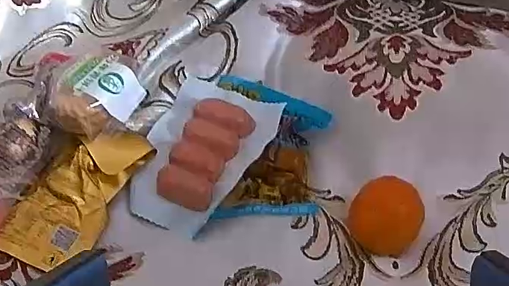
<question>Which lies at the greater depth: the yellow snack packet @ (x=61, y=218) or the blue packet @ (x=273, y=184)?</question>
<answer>the blue packet</answer>
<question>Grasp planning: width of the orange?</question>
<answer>35 mm</answer>
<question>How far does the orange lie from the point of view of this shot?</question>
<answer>252 mm</answer>
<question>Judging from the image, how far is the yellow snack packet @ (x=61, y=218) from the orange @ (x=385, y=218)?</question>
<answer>159 mm</answer>
